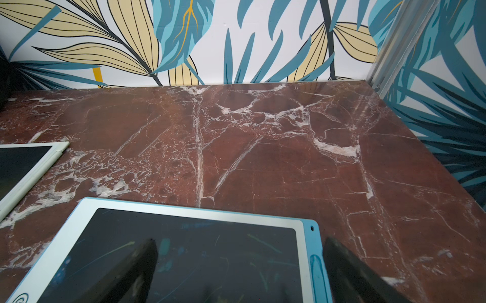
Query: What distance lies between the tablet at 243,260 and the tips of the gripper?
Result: 8.7 cm
